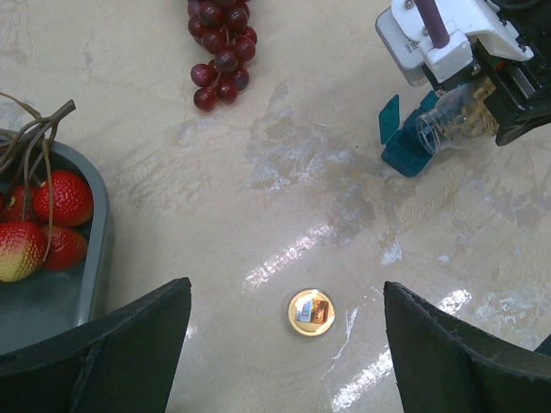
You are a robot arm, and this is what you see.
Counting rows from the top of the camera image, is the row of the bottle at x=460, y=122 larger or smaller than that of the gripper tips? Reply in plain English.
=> The row number is smaller for the bottle at x=460, y=122.
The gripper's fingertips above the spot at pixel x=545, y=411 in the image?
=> Yes.
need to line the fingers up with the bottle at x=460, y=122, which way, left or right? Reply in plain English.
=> That's right.
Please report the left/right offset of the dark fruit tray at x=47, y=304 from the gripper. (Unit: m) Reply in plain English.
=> Around 0.197 m left.
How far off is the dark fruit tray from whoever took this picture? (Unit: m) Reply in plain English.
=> Looks like 0.287 m.
